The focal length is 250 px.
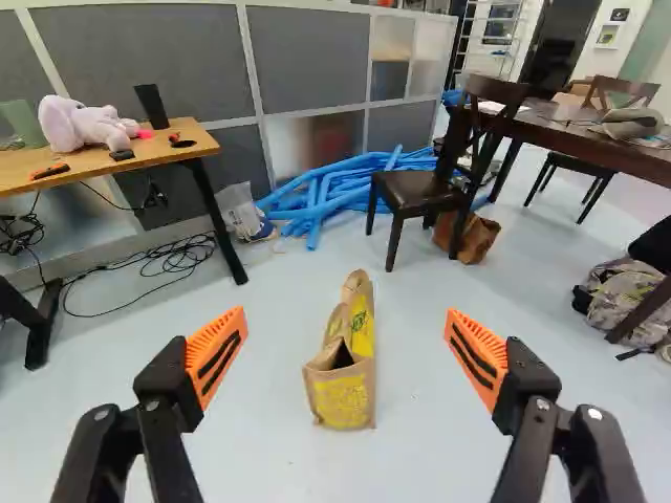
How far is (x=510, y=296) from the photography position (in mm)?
1342

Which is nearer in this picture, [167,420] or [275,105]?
[167,420]

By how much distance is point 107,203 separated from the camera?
1371mm

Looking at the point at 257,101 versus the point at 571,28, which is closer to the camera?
the point at 257,101

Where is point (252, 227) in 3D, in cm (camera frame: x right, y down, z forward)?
(-57.6, -21.3, 157.8)

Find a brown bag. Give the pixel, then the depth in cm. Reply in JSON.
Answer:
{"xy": [469, 237], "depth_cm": 145.0}

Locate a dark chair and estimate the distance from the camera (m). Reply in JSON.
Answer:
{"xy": [425, 189], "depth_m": 1.327}

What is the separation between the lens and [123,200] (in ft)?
4.536

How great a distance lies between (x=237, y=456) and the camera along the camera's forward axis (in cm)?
80.3

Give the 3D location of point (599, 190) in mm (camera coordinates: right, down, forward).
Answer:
(1822, -511, 1733)

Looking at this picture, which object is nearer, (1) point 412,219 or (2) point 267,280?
(2) point 267,280

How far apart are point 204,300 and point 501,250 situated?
5.942ft

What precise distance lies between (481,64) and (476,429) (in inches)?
316.34

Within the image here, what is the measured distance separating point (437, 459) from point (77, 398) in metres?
1.328

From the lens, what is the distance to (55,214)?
49.12 inches

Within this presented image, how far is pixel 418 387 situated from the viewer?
976mm

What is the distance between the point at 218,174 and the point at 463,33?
7520mm

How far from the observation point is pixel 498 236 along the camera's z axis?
69.70 inches

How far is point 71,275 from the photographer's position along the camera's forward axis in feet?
4.644
